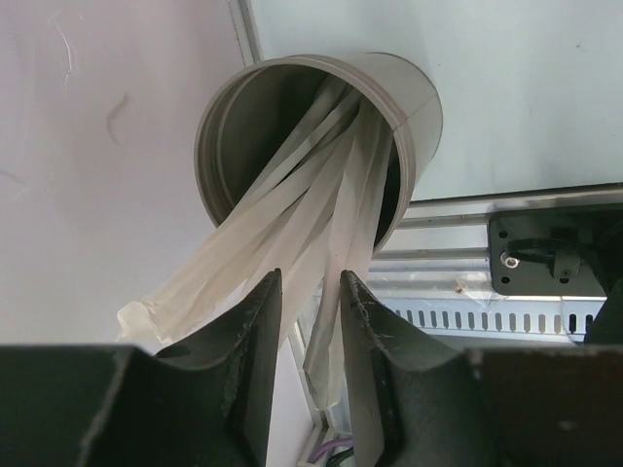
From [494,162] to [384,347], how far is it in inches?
9.62

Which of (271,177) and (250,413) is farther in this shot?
(271,177)

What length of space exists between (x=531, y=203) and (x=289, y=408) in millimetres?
316

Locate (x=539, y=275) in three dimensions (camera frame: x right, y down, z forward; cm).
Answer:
(17.7, 3.1, 29.7)

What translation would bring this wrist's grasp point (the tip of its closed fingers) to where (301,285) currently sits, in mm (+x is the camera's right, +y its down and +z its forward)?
(-4, 5, 25)

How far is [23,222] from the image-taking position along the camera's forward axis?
0.640 feet

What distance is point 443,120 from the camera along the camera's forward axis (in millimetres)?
280

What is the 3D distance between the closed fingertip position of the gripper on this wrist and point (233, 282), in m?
0.048

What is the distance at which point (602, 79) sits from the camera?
23.5 centimetres

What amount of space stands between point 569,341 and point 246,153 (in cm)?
29.8

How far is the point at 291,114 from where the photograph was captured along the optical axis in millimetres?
254

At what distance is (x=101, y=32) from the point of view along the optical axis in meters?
0.236

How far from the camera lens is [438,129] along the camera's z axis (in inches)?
10.40

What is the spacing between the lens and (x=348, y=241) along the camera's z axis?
165 mm

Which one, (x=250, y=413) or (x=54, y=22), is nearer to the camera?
(x=250, y=413)

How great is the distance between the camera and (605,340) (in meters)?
0.184

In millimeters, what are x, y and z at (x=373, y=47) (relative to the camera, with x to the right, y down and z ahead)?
(43, -139, 278)

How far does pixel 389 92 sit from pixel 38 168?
18.7 cm

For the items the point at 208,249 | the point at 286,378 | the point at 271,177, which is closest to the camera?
the point at 208,249

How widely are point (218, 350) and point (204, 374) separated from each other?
24 mm

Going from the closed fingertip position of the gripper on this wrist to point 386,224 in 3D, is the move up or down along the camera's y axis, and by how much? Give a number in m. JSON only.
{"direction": "up", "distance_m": 0.023}

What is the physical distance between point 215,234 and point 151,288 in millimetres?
108

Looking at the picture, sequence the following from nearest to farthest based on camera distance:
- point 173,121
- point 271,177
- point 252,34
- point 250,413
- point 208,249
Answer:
point 250,413 < point 208,249 < point 271,177 < point 173,121 < point 252,34

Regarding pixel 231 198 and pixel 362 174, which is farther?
pixel 231 198

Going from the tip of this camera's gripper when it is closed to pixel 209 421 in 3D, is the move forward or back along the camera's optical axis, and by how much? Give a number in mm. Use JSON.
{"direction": "back", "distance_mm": 92}

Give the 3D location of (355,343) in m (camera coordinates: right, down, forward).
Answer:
(0.011, 0.030, 0.106)

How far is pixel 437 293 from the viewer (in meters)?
0.338
